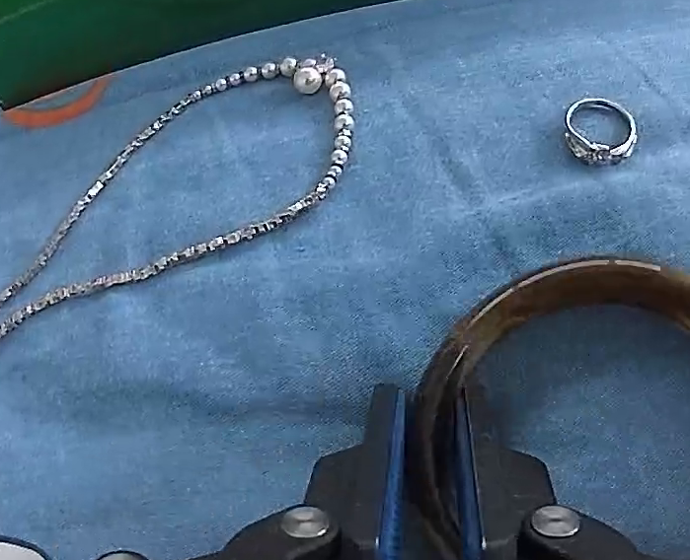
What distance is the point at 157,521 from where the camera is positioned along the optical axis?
0.120 m

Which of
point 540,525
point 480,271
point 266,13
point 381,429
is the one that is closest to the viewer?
point 540,525

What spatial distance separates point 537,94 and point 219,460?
122 mm

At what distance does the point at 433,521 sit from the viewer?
10.8cm

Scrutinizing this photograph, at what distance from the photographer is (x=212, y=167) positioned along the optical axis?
6.31 inches

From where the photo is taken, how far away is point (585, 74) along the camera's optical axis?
0.503ft

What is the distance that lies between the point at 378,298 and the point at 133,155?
0.088 meters

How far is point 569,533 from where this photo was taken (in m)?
0.074

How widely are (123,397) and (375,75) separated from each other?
10.9cm

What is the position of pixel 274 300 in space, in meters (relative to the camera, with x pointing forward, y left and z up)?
(0.138, 0.016, -0.005)

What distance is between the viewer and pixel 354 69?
169 mm

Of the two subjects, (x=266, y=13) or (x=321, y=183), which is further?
(x=266, y=13)

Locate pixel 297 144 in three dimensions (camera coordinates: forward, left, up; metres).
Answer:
(0.158, 0.013, 0.036)

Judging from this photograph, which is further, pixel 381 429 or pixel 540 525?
pixel 381 429

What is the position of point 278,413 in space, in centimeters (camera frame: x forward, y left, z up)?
(12.5, 1.4, -2.8)

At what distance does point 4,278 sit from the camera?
15.7 cm

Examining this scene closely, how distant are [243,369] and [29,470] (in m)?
0.062

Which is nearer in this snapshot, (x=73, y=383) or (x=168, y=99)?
(x=73, y=383)

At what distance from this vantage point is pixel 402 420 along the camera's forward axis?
0.366ft

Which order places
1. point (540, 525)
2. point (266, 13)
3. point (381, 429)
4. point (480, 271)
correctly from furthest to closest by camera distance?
point (266, 13) → point (480, 271) → point (381, 429) → point (540, 525)

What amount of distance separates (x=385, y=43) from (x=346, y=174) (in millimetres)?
50

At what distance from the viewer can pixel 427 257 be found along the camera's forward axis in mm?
135

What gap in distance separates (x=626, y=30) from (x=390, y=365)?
127 millimetres
